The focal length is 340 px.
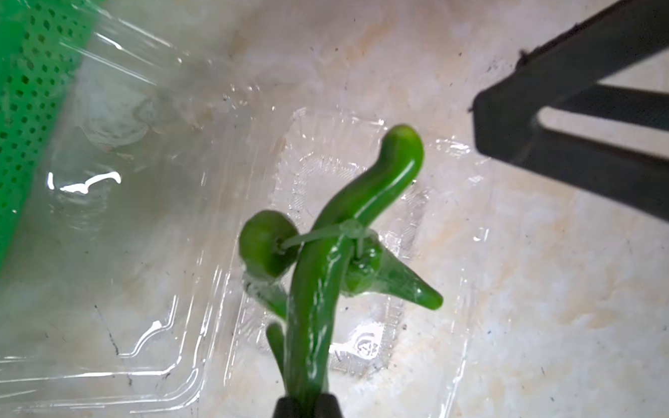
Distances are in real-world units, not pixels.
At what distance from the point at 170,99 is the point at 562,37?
0.721 feet

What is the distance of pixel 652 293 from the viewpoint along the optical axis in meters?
0.284

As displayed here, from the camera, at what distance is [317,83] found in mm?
244

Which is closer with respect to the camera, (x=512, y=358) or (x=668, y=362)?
(x=512, y=358)

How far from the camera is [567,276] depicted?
0.895ft

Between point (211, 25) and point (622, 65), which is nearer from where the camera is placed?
point (622, 65)

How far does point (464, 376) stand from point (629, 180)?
21.6cm

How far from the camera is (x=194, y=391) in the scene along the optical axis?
219 millimetres

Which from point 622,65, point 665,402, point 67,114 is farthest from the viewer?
point 665,402

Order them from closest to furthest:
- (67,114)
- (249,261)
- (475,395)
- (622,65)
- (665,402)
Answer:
(622,65) < (249,261) < (67,114) < (475,395) < (665,402)

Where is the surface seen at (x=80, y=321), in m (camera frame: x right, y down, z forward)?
(-0.171, 0.071, 0.208)

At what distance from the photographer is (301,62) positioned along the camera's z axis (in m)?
0.243

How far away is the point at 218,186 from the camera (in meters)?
0.228

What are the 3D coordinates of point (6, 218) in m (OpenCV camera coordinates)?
(-0.207, 0.005, 0.192)

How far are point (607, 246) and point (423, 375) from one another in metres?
0.170

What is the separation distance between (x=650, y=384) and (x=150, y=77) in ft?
1.405

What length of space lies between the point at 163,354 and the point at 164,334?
0.48 inches

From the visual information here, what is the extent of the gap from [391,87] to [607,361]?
0.836 ft

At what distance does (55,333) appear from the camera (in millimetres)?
204

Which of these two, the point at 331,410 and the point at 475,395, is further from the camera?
the point at 475,395

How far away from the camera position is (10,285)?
0.658 ft

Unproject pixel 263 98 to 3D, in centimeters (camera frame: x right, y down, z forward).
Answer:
(-5.1, -7.2, 23.7)

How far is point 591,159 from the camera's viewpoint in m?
0.083
